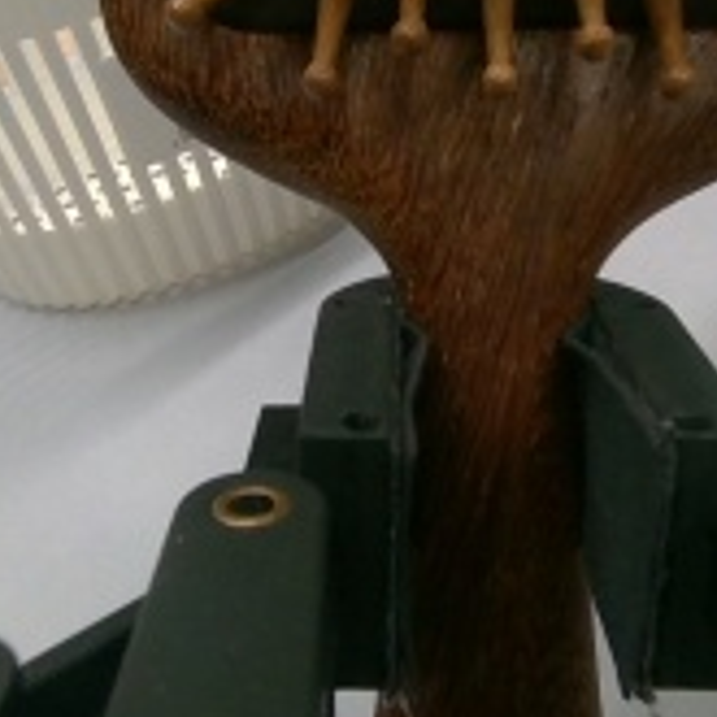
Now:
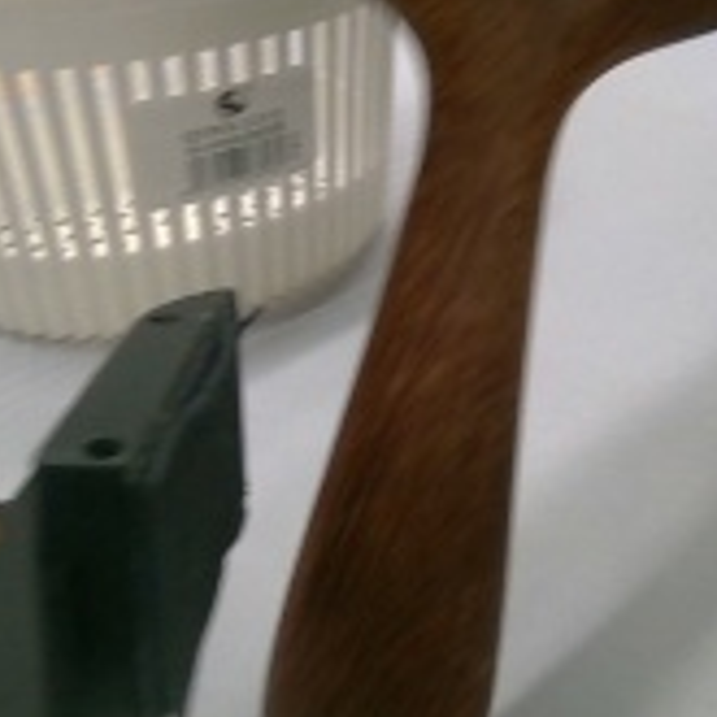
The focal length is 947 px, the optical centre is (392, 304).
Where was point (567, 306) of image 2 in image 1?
hidden
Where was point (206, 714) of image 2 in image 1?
hidden
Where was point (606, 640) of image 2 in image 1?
hidden
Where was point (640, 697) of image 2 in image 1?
hidden
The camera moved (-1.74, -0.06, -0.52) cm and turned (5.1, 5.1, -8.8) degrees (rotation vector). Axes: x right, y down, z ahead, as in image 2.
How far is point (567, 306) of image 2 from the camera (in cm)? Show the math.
Same point in image 1: hidden, so can't triangulate
Depth ≈ 28.1 cm
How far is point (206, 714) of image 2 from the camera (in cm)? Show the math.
Same point in image 1: hidden, so can't triangulate
Depth ≈ 17.4 cm
